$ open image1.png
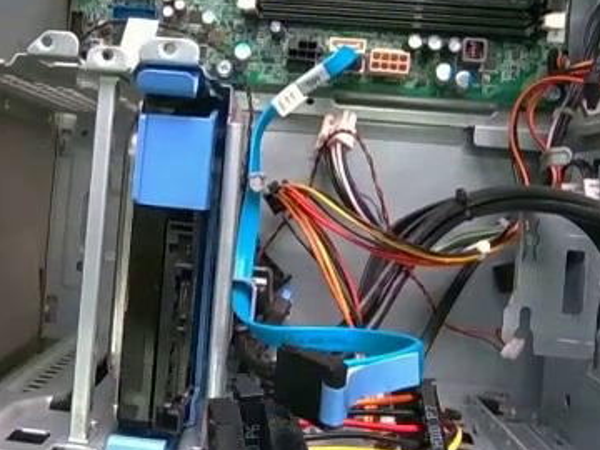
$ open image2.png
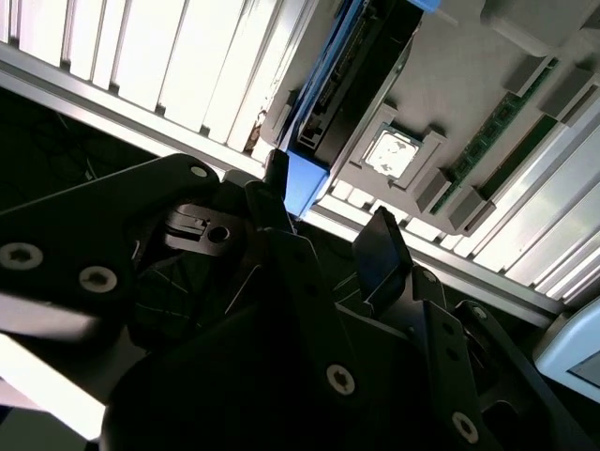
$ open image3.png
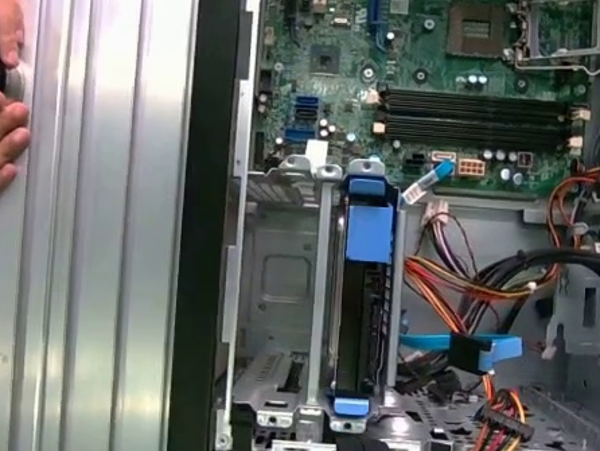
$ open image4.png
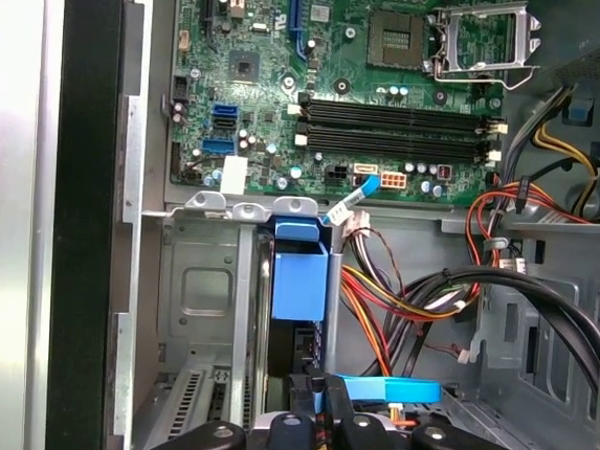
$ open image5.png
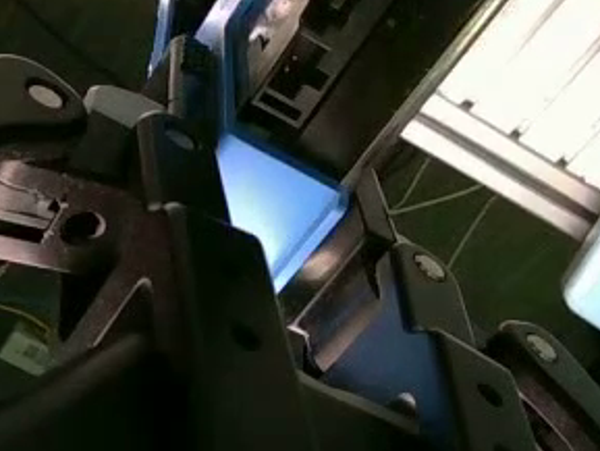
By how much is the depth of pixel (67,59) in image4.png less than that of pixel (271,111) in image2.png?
16.4 centimetres
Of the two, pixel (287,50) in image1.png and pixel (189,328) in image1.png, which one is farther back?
pixel (287,50) in image1.png
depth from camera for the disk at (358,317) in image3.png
25.4 centimetres
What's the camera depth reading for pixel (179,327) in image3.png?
23.8 centimetres
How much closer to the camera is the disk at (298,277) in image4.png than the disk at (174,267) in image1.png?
2.9 centimetres
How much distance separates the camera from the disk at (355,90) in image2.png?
14.2 centimetres
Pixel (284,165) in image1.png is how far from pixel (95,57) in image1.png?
16.5 centimetres
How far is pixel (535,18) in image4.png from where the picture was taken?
29.1 centimetres
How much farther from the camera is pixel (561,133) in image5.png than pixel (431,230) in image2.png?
19.5 centimetres
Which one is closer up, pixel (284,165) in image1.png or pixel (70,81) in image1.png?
pixel (70,81) in image1.png
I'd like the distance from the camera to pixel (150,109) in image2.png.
30.9 centimetres
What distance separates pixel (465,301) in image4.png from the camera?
27.7 centimetres
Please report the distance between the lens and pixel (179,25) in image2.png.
27.4 centimetres
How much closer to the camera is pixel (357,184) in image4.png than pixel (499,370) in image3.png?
9.4 centimetres
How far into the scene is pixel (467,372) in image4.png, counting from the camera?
33.1 centimetres
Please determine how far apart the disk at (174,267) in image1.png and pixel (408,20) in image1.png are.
19.0 centimetres
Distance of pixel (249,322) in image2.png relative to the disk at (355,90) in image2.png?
10.2 centimetres
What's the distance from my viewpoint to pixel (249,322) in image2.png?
7.7 centimetres
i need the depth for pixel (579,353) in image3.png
33.8 centimetres
